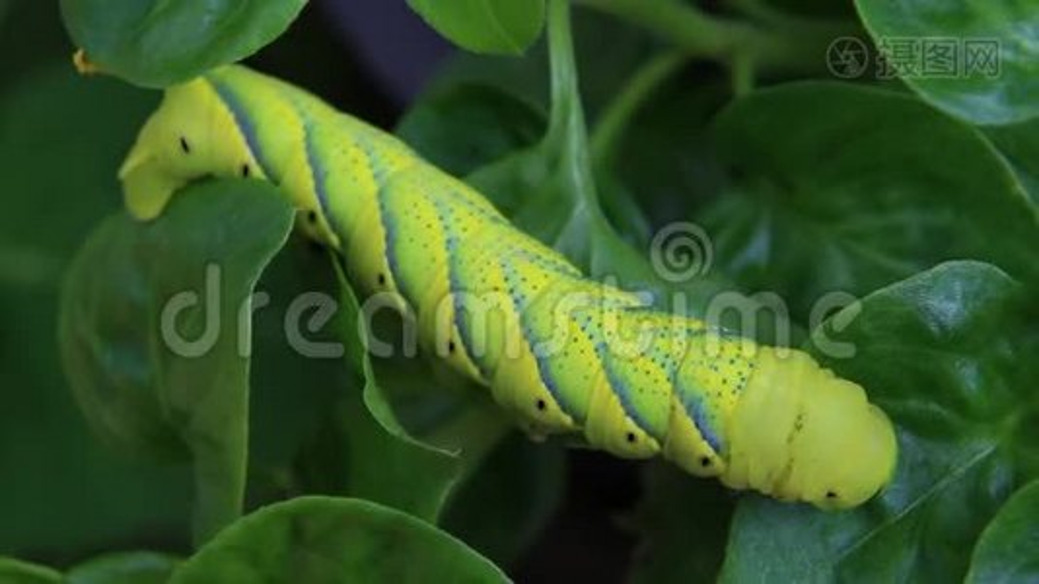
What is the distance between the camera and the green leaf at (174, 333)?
34.2 cm
